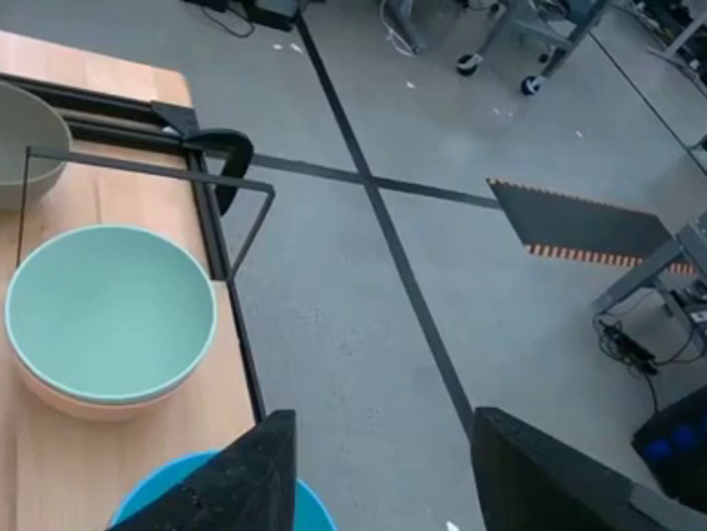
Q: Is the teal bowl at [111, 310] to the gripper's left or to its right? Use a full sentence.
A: To center on the teal bowl at [111, 310], the arm must translate left.
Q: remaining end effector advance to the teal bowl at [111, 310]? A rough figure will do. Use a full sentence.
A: Along where the gripper points, the separation between its tips and the teal bowl at [111, 310] is 36cm.
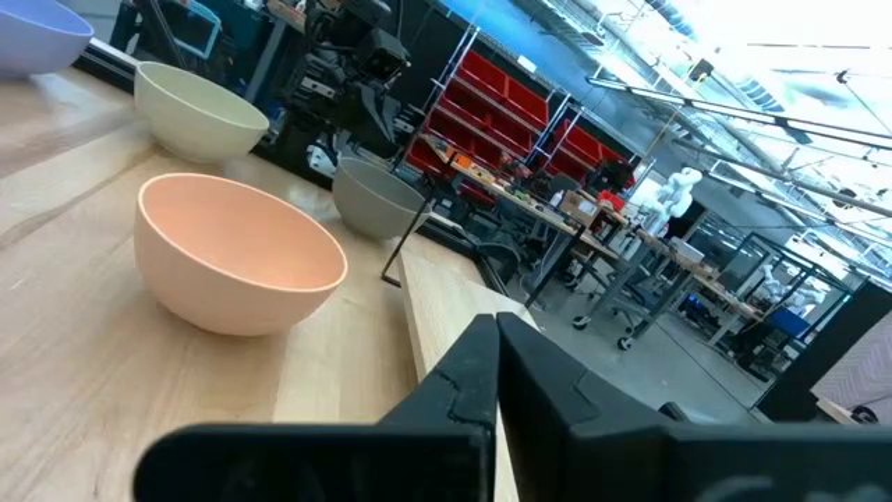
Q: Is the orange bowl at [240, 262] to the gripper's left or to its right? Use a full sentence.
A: To center on the orange bowl, the arm must translate left.
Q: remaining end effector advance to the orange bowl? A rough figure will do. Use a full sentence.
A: Along where the gripper points, the separation between its tips and the orange bowl is 27cm.
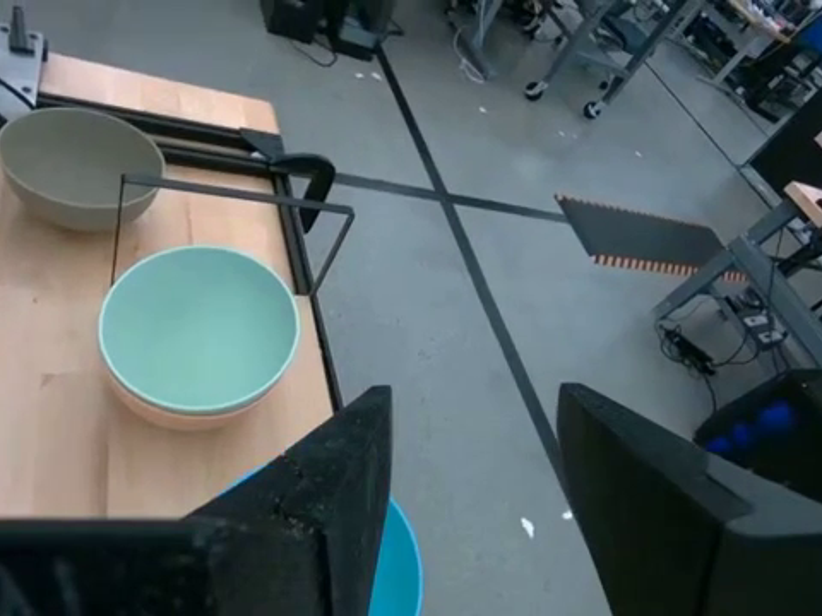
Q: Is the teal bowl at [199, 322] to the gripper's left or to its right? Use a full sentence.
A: To center on the teal bowl at [199, 322], the arm must translate left.
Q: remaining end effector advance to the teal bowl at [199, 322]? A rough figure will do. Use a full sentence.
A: Along where the gripper points, the separation between its tips and the teal bowl at [199, 322] is 35cm.
